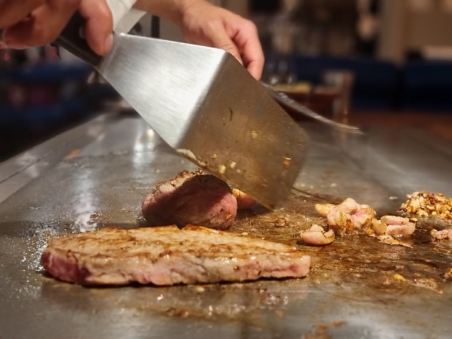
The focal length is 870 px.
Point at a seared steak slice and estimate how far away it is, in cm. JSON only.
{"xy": [168, 256], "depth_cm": 54.7}
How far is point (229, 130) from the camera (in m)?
0.631
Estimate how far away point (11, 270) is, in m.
0.567
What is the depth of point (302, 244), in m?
0.626
